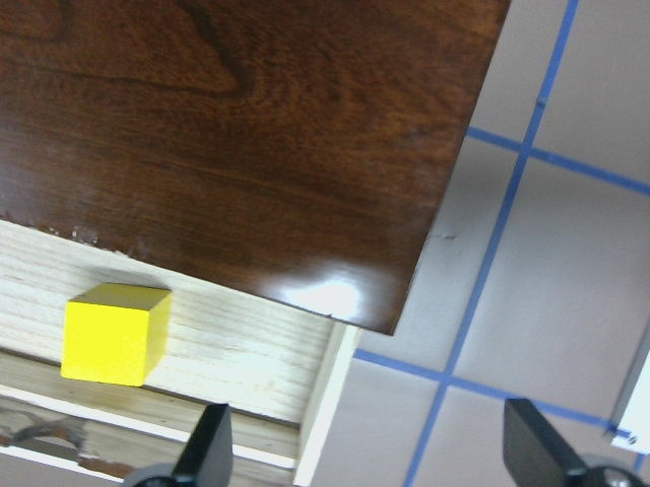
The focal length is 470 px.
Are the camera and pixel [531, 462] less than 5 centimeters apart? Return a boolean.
False
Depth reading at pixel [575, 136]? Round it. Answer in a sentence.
The camera is 46 centimeters from pixel [575, 136].
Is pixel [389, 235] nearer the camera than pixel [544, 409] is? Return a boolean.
True
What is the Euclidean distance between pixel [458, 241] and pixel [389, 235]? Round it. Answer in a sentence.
It's about 24 centimeters.
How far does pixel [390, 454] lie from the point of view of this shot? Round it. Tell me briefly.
49 centimeters or so.
